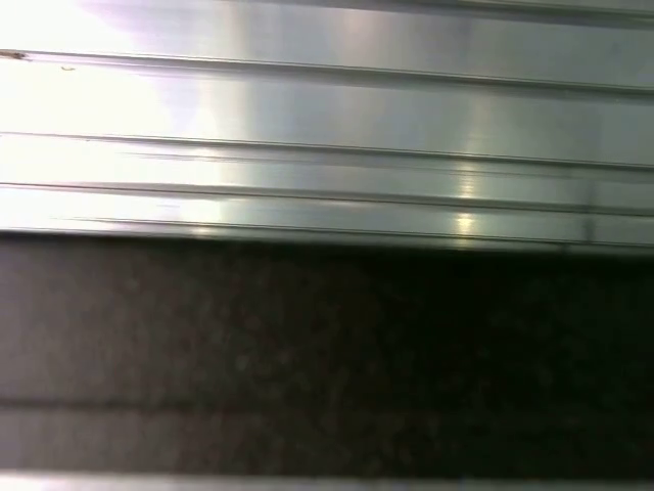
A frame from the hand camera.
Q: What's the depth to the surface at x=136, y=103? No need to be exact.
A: 8 inches
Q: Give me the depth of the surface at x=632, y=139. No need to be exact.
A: 8 inches
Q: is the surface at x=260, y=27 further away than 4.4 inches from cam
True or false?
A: true
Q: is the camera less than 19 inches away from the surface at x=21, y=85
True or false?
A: true
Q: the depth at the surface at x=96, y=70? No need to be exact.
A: 8 inches
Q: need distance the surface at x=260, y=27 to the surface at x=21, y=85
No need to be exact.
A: 5 inches
